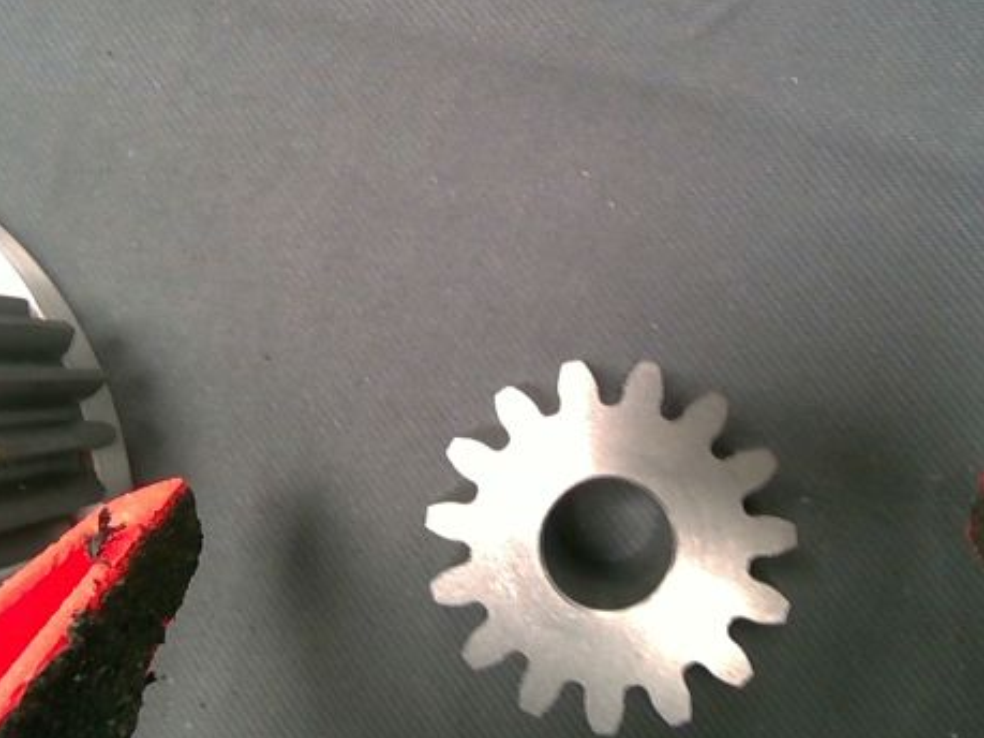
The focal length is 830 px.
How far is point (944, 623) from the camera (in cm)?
11.6
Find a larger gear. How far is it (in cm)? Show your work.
Position in the image: (642, 644)
Edge pixels: (610, 406), (610, 732)
Apparent span = 732 − 406 = 326 px
Real span ≈ 3.8 cm
Distance from the camera = focal length × real span ÷ apparent span = 830 × 3.8 ÷ 326 = 9.7 cm
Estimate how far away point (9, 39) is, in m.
0.138
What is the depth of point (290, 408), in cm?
12.8
